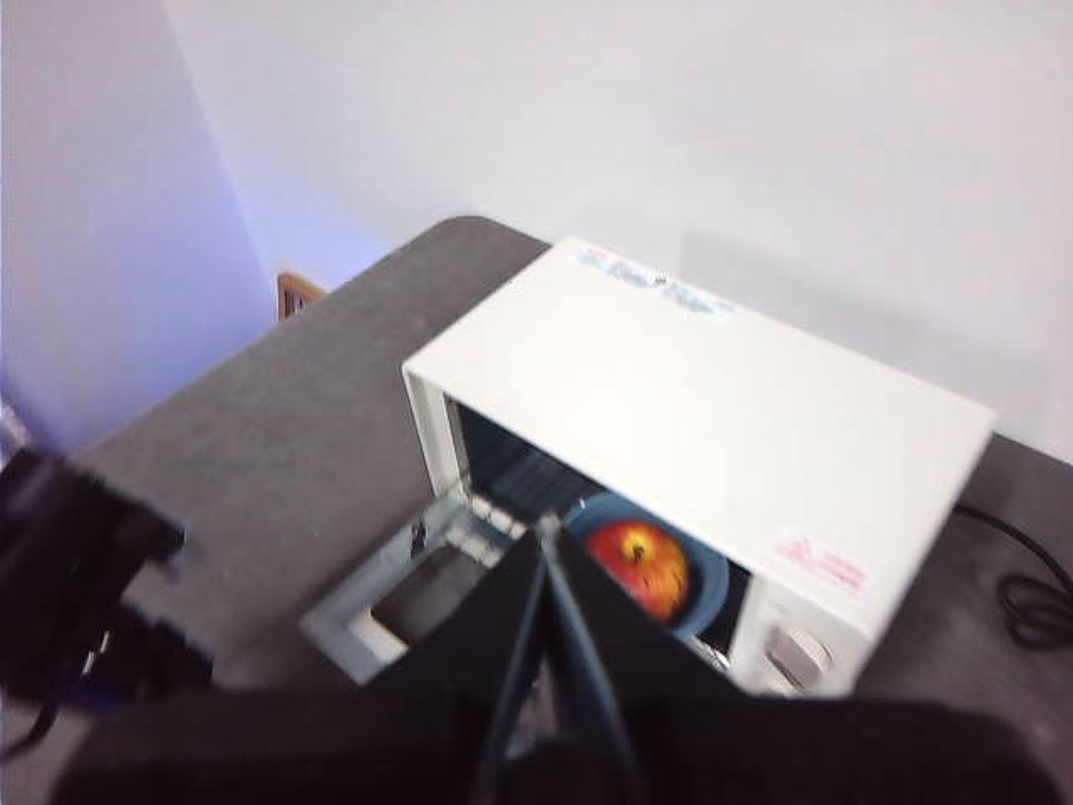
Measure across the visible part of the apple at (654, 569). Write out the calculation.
Real size: about 6.8 cm
Edge pixels: (610, 523), (683, 599)
Size in the image = sqrt((683 - 610)^2 + (599 - 523)^2) = 105 px
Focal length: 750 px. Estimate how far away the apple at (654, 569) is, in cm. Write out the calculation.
Depth = focal length * real size / size in the image = 750 * 6.8 / 105 = 48.6 cm
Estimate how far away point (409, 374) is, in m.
0.547
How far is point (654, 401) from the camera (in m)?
0.510
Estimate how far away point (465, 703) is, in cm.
6.3
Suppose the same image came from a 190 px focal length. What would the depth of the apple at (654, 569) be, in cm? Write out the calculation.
Depth = focal length * real size / size in the image = 190 * 6.8 / 105 = 12.3 cm
